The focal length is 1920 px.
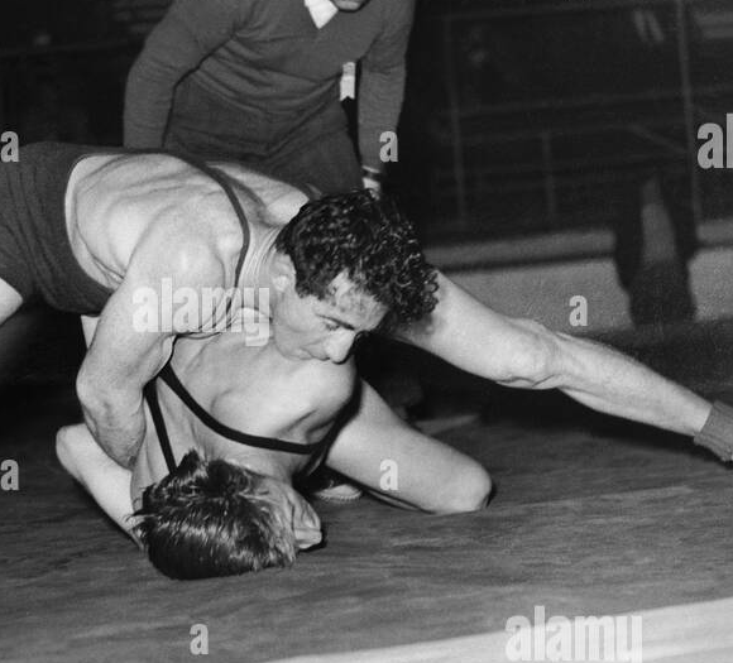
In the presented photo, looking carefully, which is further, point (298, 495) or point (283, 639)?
point (298, 495)

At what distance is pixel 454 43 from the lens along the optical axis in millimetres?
10543

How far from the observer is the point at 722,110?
10.1 m

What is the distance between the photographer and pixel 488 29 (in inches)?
447

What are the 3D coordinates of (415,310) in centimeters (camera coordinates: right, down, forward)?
(8, -3, 314)

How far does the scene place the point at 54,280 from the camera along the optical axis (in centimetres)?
348

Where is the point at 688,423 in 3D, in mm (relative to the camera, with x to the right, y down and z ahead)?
(627, 181, 3831)

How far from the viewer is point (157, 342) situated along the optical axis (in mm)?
3189

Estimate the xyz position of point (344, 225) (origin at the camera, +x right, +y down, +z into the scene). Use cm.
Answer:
(-4, -17, 305)

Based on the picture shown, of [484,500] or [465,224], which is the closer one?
[484,500]

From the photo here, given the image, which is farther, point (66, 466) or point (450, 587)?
point (66, 466)

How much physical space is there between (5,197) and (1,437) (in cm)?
257

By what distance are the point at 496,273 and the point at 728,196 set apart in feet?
4.95

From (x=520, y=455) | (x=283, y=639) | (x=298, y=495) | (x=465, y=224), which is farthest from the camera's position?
(x=465, y=224)

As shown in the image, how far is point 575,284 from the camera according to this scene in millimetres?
8902

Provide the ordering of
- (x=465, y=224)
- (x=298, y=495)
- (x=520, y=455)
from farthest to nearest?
(x=465, y=224), (x=520, y=455), (x=298, y=495)

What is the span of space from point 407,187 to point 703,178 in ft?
4.82

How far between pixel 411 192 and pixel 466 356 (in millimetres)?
6064

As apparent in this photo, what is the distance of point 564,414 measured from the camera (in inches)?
214

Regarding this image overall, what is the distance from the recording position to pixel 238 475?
3.39 m

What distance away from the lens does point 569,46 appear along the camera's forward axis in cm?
1098

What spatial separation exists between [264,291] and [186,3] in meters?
0.89

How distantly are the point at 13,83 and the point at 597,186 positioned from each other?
3103 mm
